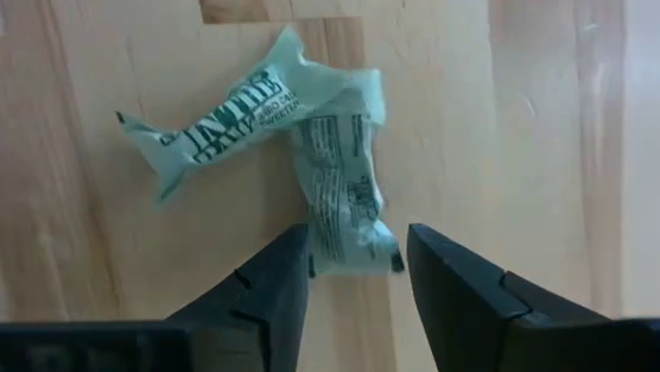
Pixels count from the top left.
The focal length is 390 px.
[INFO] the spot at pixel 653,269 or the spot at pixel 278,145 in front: the spot at pixel 278,145
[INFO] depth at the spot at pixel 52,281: 9.3 cm
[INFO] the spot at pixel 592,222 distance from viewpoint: 14.1 cm
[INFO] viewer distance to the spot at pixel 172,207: 9.9 cm
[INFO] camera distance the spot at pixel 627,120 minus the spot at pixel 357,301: 2.3 cm
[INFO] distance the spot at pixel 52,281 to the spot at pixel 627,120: 18.8 cm
